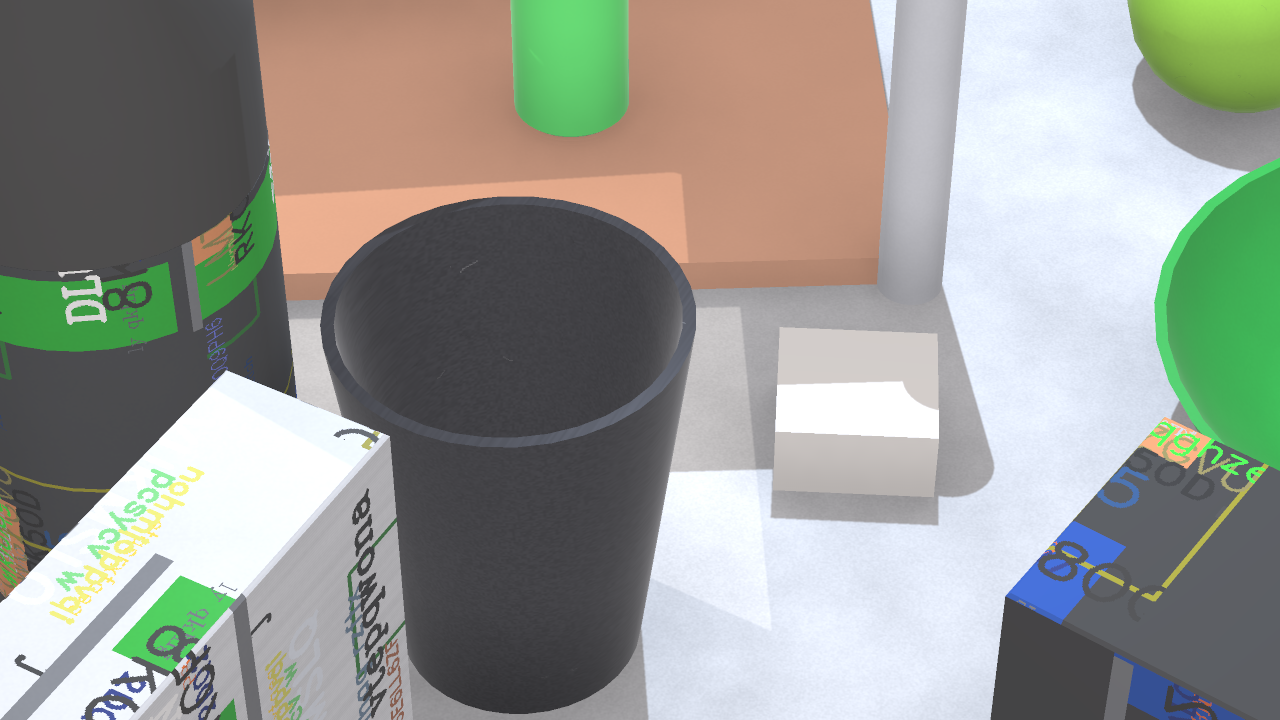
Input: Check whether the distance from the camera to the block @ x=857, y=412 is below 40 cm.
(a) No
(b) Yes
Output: a
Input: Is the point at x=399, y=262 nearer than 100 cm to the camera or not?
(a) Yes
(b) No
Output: a
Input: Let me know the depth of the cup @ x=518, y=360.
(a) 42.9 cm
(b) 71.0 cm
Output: b
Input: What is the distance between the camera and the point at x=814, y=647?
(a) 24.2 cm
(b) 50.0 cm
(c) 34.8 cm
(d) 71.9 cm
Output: d
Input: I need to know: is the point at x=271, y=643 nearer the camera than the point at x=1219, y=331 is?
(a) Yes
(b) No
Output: a
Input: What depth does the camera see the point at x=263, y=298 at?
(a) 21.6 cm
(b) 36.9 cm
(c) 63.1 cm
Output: c
